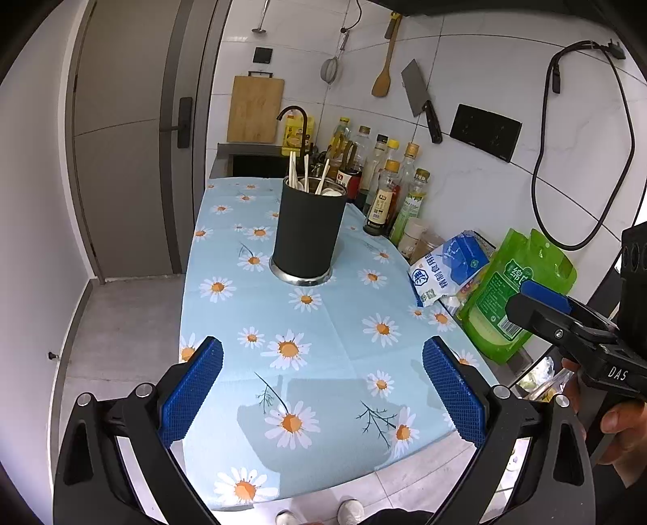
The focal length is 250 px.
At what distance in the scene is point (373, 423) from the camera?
0.260m

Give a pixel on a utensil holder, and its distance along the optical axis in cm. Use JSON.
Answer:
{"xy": [309, 234], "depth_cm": 38.9}

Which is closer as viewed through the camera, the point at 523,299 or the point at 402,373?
the point at 523,299

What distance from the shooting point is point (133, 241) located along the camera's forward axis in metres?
1.258

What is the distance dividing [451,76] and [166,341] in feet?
5.478

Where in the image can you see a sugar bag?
(514, 291)

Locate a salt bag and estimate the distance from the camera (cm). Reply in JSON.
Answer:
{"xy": [449, 271], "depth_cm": 45.9}

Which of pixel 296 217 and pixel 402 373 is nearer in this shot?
pixel 402 373

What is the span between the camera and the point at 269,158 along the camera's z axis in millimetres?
1175

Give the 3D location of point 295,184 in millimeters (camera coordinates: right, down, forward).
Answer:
(-48, -141, 393)

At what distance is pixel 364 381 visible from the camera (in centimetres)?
30.8

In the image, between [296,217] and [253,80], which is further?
[253,80]

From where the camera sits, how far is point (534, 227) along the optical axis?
32.2cm

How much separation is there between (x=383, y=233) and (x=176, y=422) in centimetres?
64.7

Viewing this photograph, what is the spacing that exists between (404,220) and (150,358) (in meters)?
1.367

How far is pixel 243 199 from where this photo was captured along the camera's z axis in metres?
0.683

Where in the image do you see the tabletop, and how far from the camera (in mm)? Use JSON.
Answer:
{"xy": [324, 355], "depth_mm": 330}

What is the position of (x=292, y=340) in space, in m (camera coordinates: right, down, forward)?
(-0.046, 0.099, 0.342)

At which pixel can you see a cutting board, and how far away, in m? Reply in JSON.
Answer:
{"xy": [255, 109], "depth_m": 1.047}

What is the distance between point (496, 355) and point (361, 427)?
0.293 m

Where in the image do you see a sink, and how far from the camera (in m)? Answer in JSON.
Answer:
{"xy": [259, 164], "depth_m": 1.175}

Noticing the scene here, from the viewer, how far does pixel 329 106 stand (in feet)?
3.540

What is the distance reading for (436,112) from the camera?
1.630 feet
